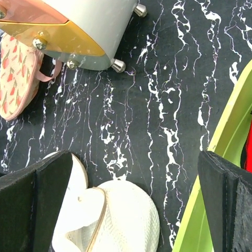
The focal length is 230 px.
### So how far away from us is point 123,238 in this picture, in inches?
~12.4in

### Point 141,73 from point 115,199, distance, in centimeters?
~23.6cm

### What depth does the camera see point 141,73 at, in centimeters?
~44.1cm

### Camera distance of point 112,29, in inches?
~14.7in

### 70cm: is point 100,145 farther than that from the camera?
no

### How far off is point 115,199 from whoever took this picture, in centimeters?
~35.6cm

